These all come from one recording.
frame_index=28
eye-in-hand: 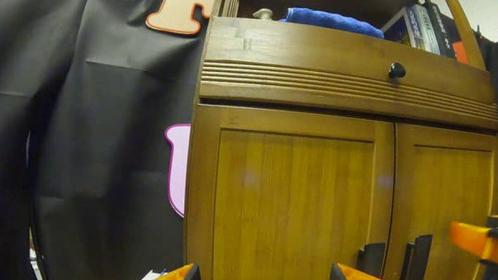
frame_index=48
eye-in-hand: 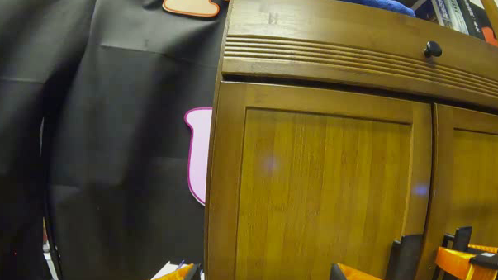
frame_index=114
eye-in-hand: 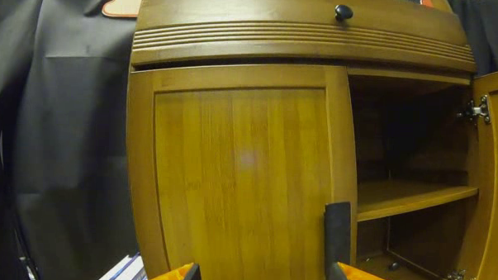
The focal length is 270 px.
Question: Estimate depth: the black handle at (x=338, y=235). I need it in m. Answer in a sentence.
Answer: The camera sees the black handle at (x=338, y=235) at a depth of 0.261 m.

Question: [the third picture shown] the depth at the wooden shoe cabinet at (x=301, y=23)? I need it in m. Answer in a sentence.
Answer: The wooden shoe cabinet at (x=301, y=23) appears at a camera distance of 0.306 m.

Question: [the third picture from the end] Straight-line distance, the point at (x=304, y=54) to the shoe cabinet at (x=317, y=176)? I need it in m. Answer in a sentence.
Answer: The distance of the point at (x=304, y=54) from the shoe cabinet at (x=317, y=176) is about 0.187 m.

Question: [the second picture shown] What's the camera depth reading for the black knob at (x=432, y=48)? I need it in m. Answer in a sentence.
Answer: The black knob at (x=432, y=48) lies at roughly 0.269 m from the camera.

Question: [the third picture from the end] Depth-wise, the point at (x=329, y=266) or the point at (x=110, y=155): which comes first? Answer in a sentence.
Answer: Looking at the point at (x=329, y=266) and the point at (x=110, y=155), the camera sits closer to the point at (x=329, y=266).

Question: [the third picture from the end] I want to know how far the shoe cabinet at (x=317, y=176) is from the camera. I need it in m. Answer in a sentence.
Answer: The distance between the lens and the shoe cabinet at (x=317, y=176) is 0.313 m.

